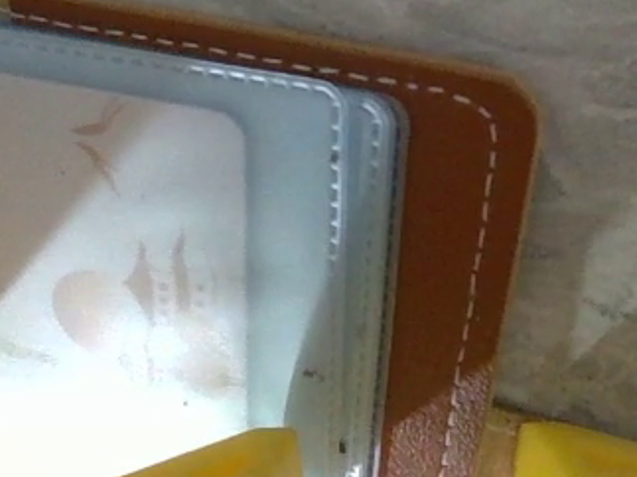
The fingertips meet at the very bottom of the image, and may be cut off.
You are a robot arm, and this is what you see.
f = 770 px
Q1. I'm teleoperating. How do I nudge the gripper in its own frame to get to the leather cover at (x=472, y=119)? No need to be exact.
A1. Head 1 cm to the right, 4 cm up and 0 cm forward.

